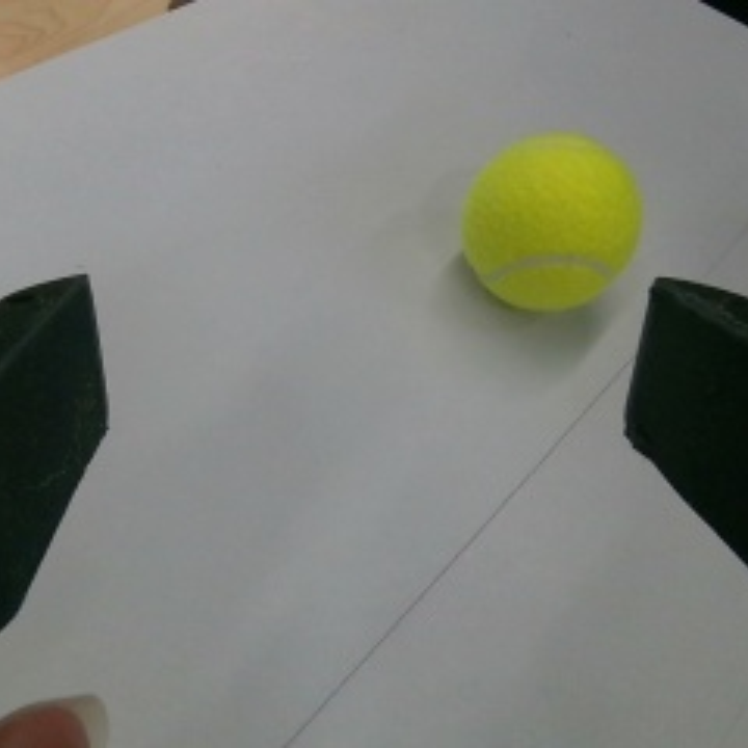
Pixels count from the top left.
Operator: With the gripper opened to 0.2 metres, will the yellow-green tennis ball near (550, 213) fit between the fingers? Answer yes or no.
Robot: Yes.
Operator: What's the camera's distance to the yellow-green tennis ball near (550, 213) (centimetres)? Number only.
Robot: 23.4
